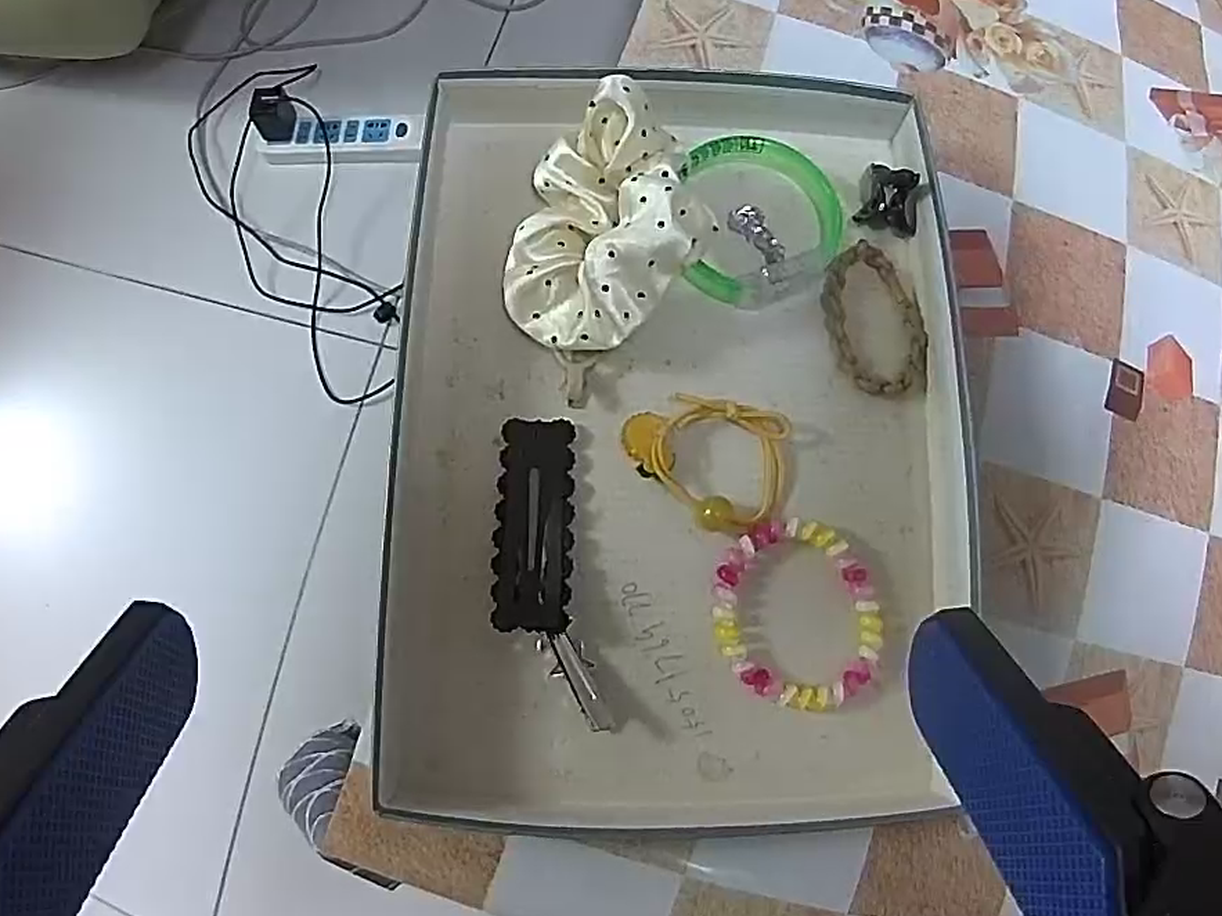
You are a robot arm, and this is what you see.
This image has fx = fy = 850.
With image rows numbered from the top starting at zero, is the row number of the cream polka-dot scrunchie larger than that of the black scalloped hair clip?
no
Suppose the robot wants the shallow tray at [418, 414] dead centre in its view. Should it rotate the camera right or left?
left
